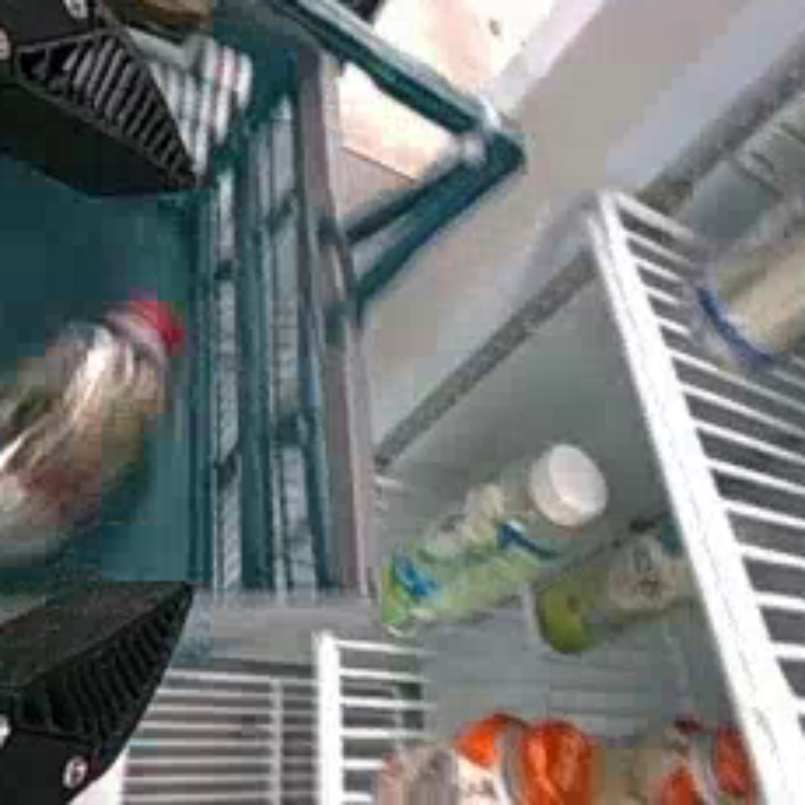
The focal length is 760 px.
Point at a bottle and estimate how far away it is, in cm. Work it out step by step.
Pixel: (495, 544)
Endpoints: (462, 505), (519, 584)
Size in the image = sqrt((519 - 462)**2 + (584 - 505)**2) = 97 px
Actual size ~ 5.6 cm
Distance = focal length * actual size / size in the image = 760 * 5.6 / 97 = 43.9 cm
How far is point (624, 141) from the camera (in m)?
0.343
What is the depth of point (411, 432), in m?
0.513
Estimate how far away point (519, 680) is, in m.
0.555
